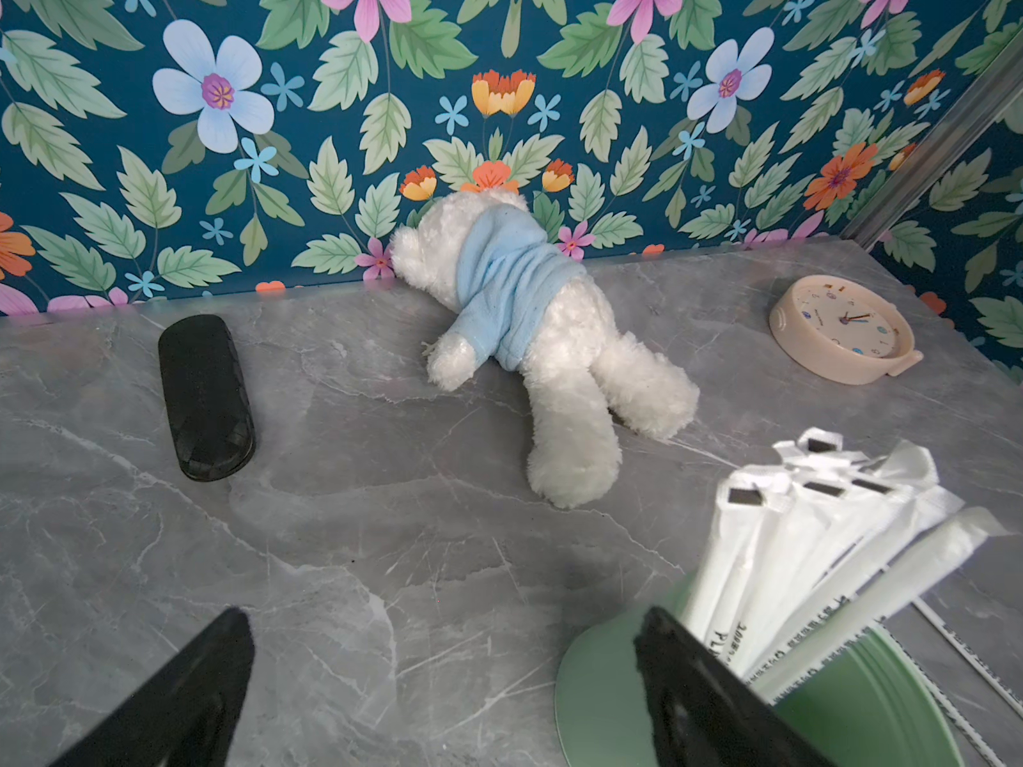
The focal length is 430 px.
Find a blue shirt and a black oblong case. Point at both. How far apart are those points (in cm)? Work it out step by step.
Blue shirt: pixel (513, 270), depth ≈ 36.7 cm
Black oblong case: pixel (201, 374), depth ≈ 37.0 cm
Offset in the image plane ≈ 28.0 cm
Depth offset = 37.0 - 36.7 = 0.3 cm
Straight-line distance = √(offset in the image plane² + depth offset²) = √(28.0² + 0.3²) = 28.0 cm
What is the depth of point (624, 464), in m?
0.392
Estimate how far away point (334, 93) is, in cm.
37.1
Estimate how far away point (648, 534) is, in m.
0.356
